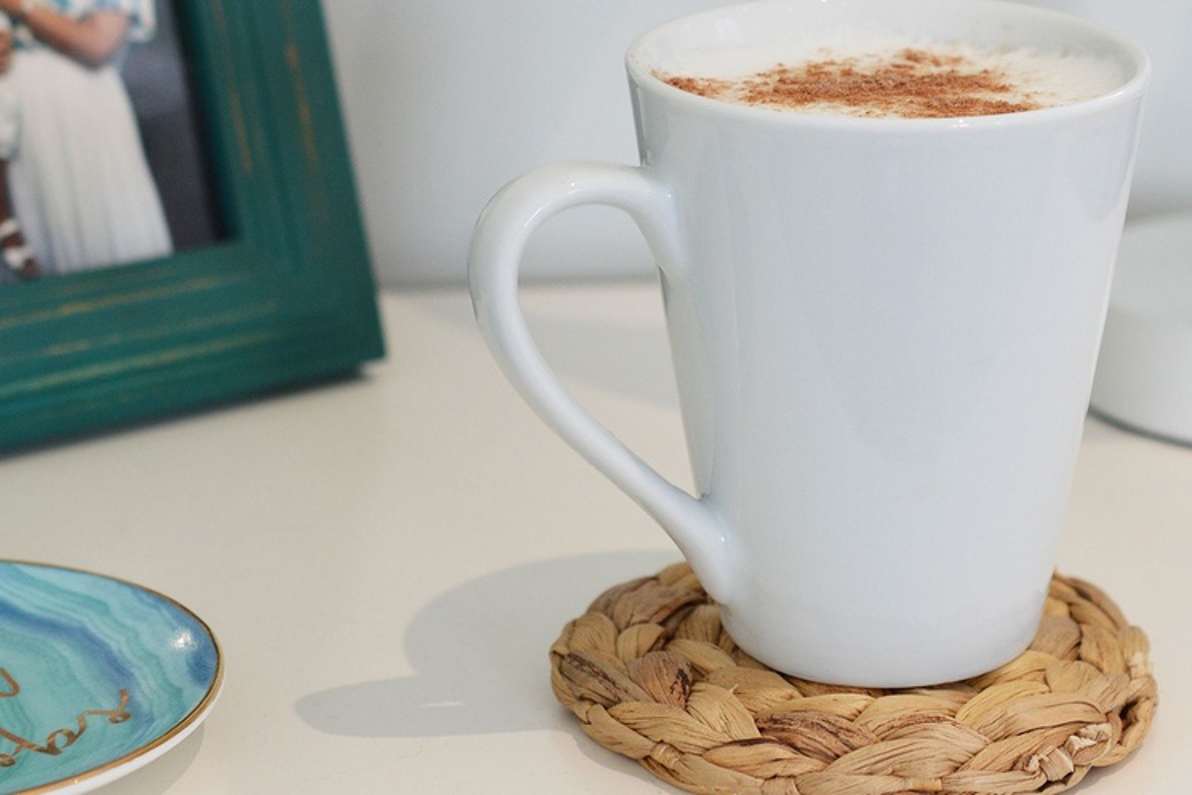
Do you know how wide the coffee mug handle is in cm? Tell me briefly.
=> About 3.5 centimetres across.
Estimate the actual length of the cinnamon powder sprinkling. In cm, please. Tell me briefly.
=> That's around 6.7 centimetres.
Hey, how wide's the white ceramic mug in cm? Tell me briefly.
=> Something like 10.2 centimetres.
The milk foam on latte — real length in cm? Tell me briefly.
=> Probably 8.4 centimetres.
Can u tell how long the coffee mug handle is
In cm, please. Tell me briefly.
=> Somewhere around 7.7 centimetres.
